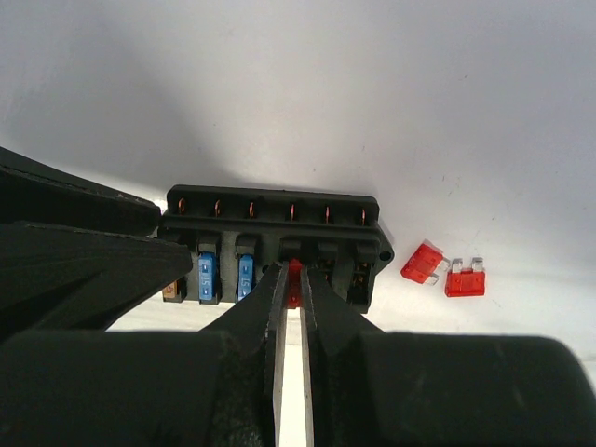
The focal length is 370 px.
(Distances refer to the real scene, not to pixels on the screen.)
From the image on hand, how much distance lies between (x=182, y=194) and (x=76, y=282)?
0.063 m

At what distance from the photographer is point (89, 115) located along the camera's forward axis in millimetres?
153

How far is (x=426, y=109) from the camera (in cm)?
15.0

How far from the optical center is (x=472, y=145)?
0.156 meters

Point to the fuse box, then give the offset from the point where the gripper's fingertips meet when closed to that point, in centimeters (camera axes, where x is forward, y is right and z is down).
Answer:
[279, 210], offset (1.0, -0.3, -2.4)

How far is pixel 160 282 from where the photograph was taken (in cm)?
13.1

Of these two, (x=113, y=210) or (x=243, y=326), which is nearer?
(x=243, y=326)

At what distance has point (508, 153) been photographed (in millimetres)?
157

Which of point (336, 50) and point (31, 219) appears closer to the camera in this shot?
point (31, 219)

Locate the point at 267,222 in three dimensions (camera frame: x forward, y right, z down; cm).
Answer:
(15.2, -1.4, -0.2)

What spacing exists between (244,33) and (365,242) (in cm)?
9.5

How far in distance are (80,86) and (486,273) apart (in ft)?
0.666

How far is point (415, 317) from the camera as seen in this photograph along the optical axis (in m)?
0.194

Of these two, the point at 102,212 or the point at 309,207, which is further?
the point at 309,207

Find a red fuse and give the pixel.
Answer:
(293, 285)

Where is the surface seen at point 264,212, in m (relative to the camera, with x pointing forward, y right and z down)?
(0.158, -0.016, -0.006)

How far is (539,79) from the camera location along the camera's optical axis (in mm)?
144

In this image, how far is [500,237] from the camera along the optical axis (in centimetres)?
17.4

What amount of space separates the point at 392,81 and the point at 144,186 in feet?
0.382
